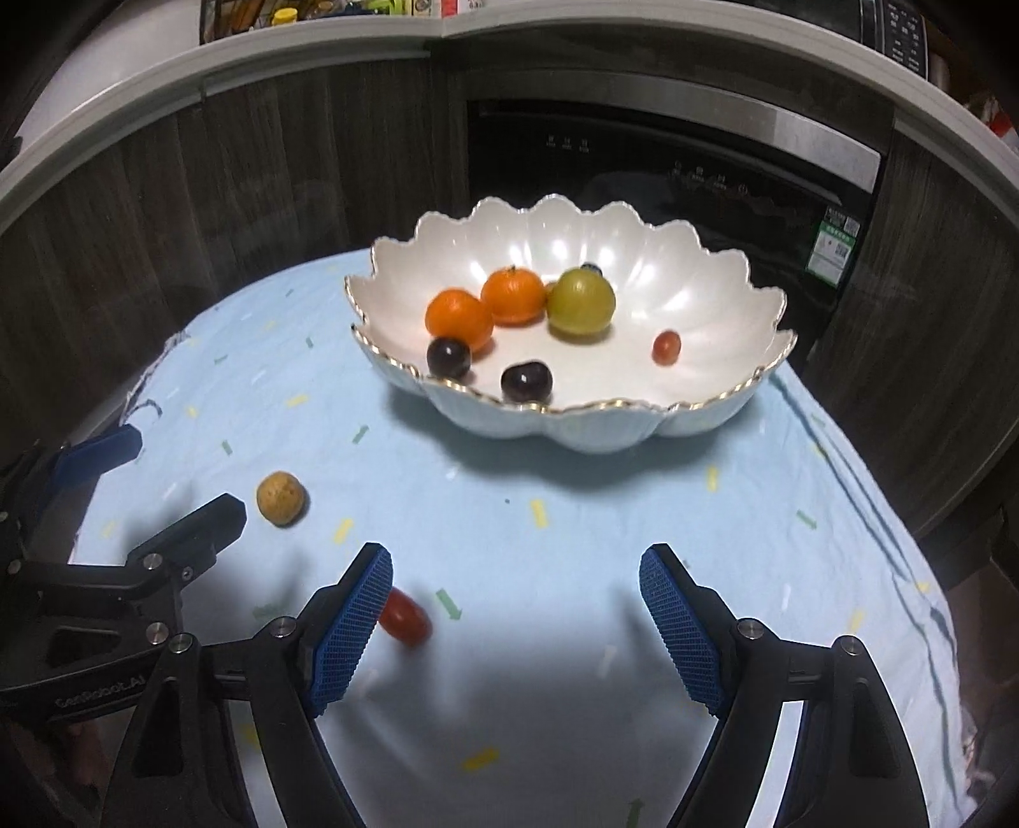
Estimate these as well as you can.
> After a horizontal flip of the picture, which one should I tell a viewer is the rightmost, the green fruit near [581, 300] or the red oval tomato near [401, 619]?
the red oval tomato
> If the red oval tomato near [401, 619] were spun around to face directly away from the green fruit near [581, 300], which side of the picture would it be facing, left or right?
left
